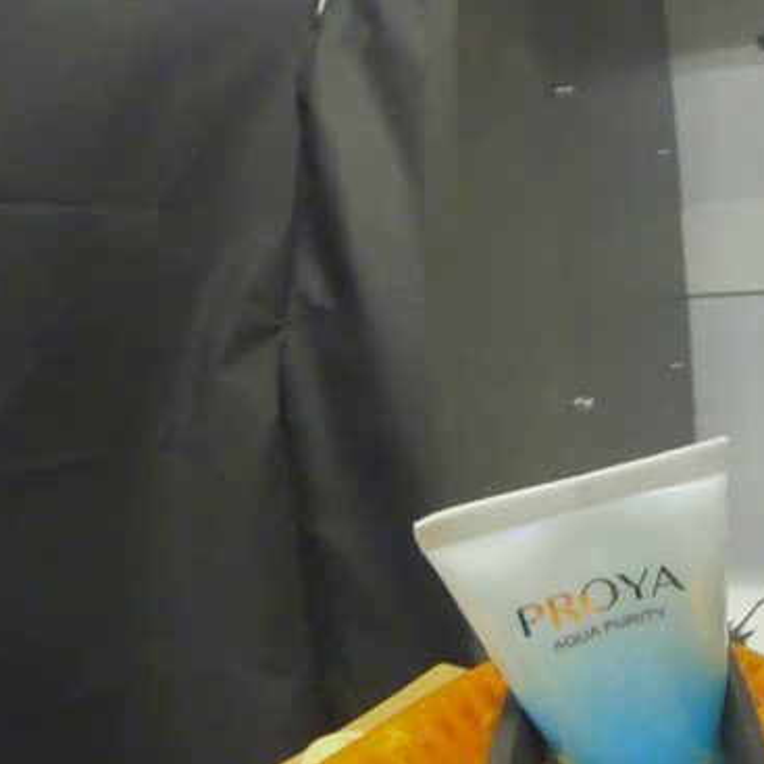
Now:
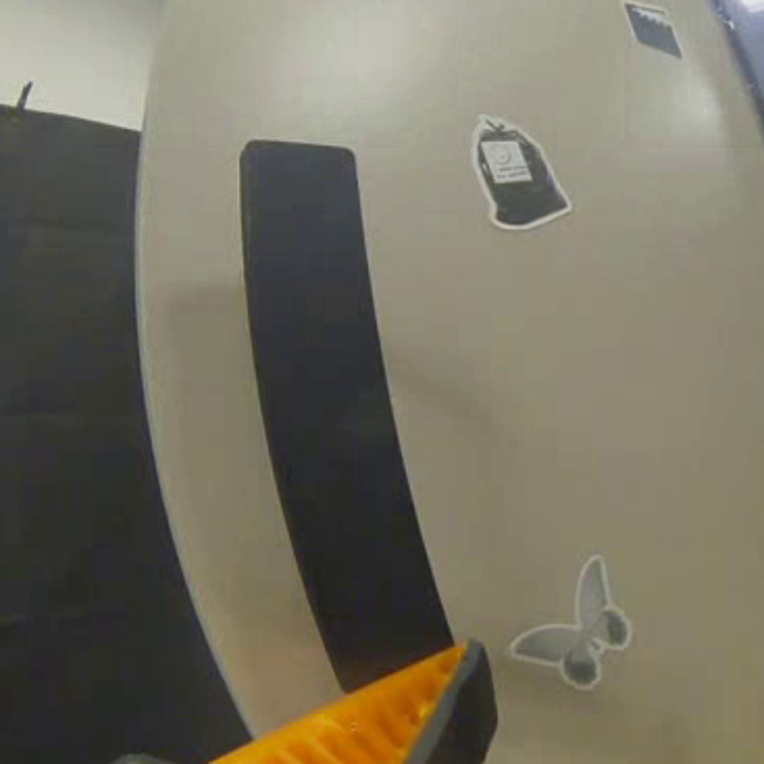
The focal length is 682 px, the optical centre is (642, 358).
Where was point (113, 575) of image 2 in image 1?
[58, 423]
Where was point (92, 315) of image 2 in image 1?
[95, 95]
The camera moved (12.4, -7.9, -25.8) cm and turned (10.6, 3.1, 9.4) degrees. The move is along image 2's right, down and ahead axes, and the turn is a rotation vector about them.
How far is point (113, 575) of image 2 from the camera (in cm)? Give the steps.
Match in image 1: (58, 423)
Lens distortion: too large to triangulate
Depth by eye ~ 79.0 cm
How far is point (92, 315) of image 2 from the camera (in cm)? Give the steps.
Match in image 1: (95, 95)
Lens distortion: too large to triangulate
Depth by eye ~ 93.1 cm
